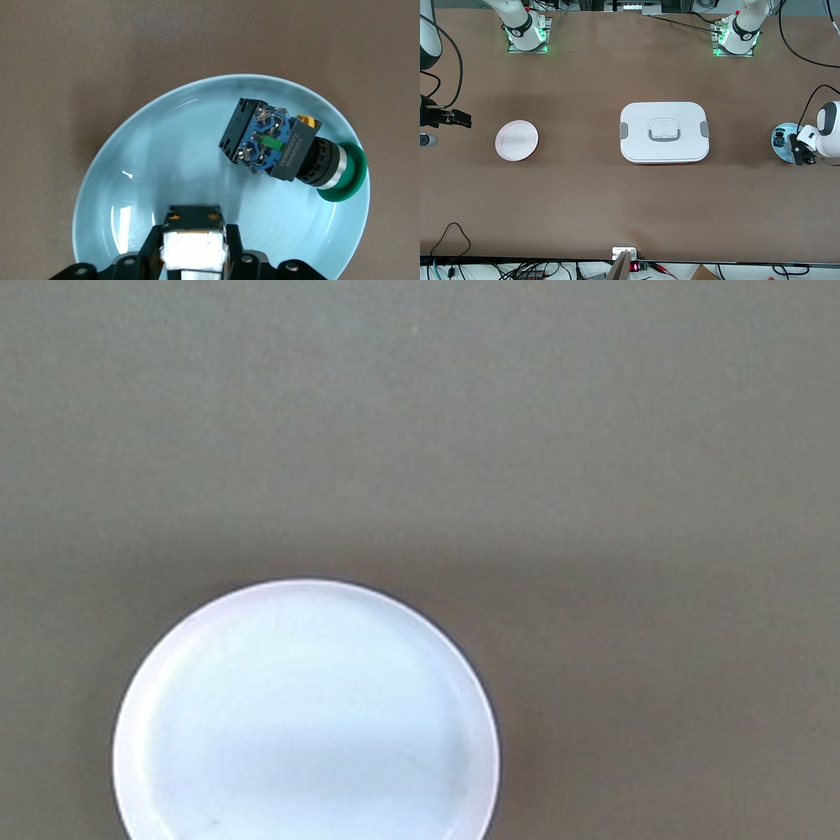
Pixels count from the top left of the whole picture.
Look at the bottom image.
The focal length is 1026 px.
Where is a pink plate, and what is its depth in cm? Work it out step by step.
Position in the image: (307, 762)
Edge pixels: (111, 763), (498, 763)
Span in pixels = 498 − 111 = 387 px
Real span ≈ 18.5 cm
Distance from the camera = focal length × real span ÷ span in pixels = 1026 × 18.5 ÷ 387 = 49.0 cm
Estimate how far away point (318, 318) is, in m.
0.46
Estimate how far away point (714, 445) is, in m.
0.48
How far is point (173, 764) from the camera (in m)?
0.50
